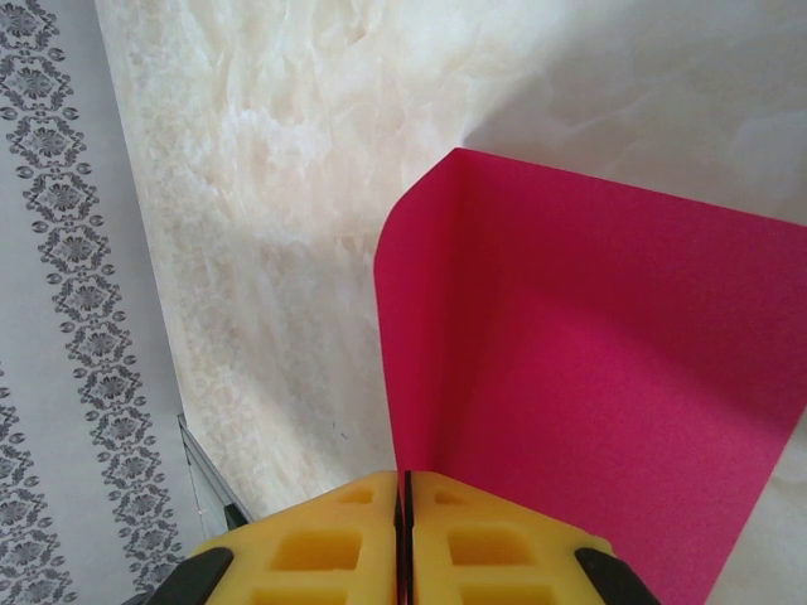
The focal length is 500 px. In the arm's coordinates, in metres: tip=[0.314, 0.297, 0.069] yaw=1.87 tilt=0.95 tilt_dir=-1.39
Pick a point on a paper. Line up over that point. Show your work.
Paper: pixel (593, 378)
Where the gripper would land: (584, 404)
Offset right in the picture ≈ 0.001 m
Offset up in the picture ≈ 0.008 m
Picture right, in the arm's axes = (cos(yaw), sin(yaw)) = (cos(1.87), sin(1.87)) = (-0.295, 0.956)
Picture up, in the arm's axes = (-sin(yaw), cos(yaw)) = (-0.956, -0.295)
Move = offset right × picture right + offset up × picture up = 0.001 × (-0.295, 0.956) + 0.008 × (-0.956, -0.295) = (-0.008, -0.001) m
Target = tip + move = (0.314, 0.297) + (-0.008, -0.001) = (0.306, 0.296) m
Distance to move = √((-0.008)² + (-0.001)²) = 0.008 m
Lined up to begin with (within 0.02 m)? 0.008 < 0.02, so yes
